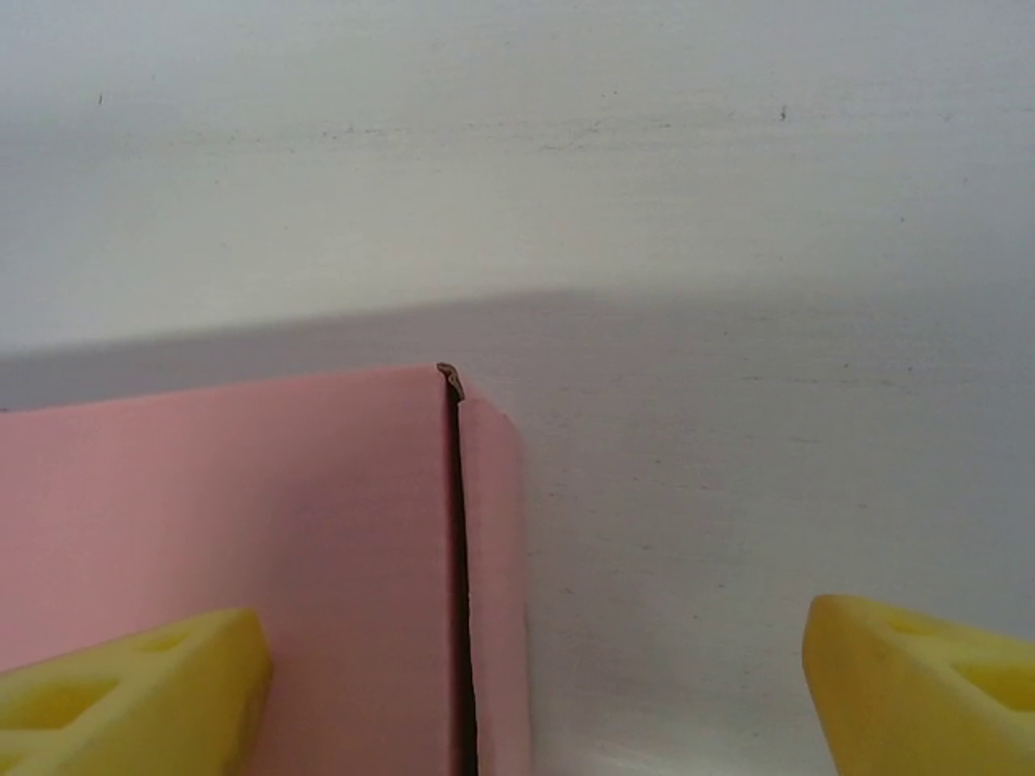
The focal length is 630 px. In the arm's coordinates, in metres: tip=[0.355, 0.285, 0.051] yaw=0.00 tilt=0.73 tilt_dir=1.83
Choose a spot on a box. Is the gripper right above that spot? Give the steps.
Box: at (243, 503)
Where the gripper would land: (563, 607)
Gap right in the picture ~ -0.048 m
Gap up in the picture ~ 0.019 m
Picture right, in the arm's axes = (cos(yaw), sin(yaw)) = (cos(0.00), sin(0.00)) = (1.000, 0.000)
Picture up, in the arm's axes = (-sin(yaw), cos(yaw)) = (0.000, 1.000)
Move = gap right * picture right + gap up * picture up = -0.048 * (1.000, 0.000) + 0.019 * (0.000, 1.000) = (-0.048, 0.019) m
Goal = tip + move = (0.355, 0.285) + (-0.048, 0.019) = (0.307, 0.304) m
Distance to move = sqrt((-0.048)**2 + 0.019**2) = 0.052 m
Lined up (within 0.02 m)? 0.052 >= 0.02, so no
